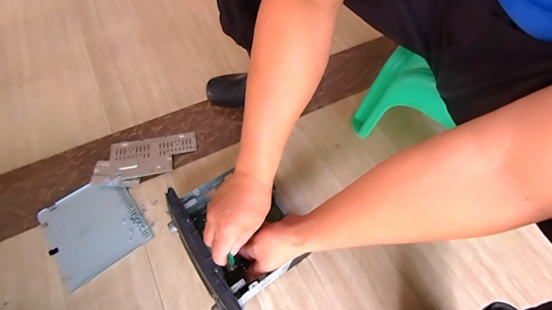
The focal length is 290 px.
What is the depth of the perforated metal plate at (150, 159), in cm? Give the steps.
Edges: (95, 164), (195, 150)
Actual span: about 21.5 cm
Span in pixels = sqrt((195 - 95)^2 + (164 - 150)^2) = 101 px
Distance = focal length * actual span / span in pixels = 290 * 21.5 / 101 = 61.7 cm
